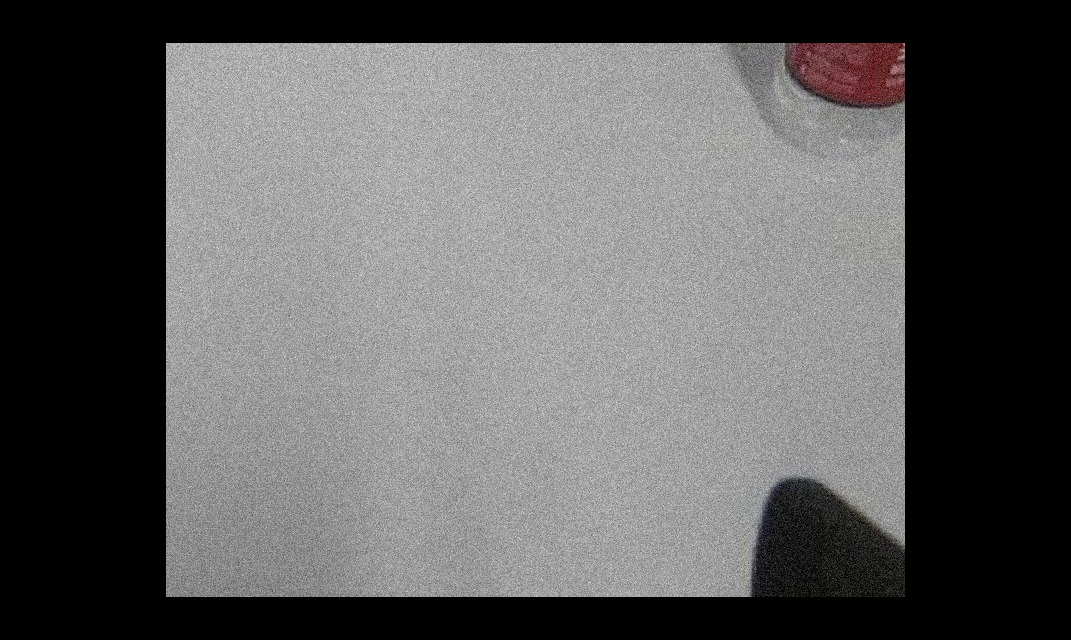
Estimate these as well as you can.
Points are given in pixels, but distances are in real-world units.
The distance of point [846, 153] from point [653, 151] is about 0.082 meters.
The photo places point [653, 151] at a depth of 0.469 meters.
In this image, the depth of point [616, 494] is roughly 0.364 meters.
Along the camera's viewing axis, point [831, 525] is 0.108 meters out.
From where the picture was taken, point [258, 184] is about 0.445 meters away.
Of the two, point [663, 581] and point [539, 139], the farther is point [539, 139].
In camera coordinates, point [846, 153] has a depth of 0.460 meters.
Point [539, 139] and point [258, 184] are 0.131 meters apart.
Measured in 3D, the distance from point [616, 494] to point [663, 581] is 0.033 meters.
